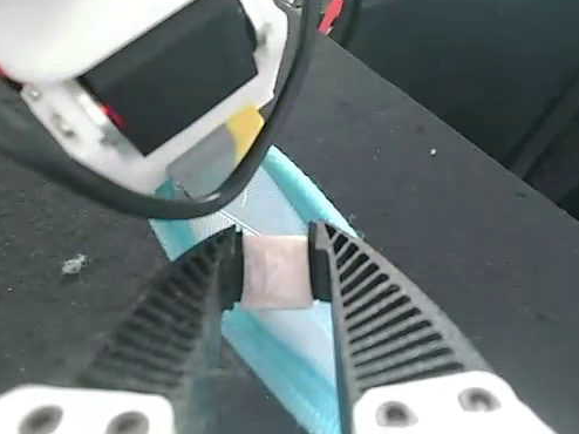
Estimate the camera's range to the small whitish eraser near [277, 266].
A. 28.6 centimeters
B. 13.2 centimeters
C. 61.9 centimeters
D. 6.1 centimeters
B. 13.2 centimeters
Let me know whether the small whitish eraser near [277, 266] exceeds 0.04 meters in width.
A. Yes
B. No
B. No
